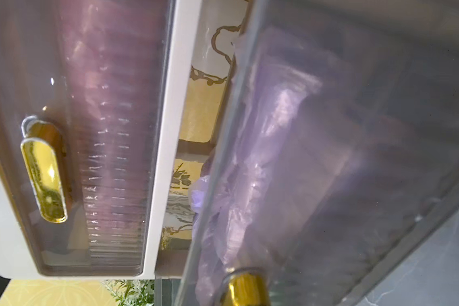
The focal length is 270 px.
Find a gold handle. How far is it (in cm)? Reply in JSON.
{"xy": [42, 142], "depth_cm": 10.6}
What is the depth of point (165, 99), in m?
0.102
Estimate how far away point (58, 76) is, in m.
0.096
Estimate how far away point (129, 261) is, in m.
0.182
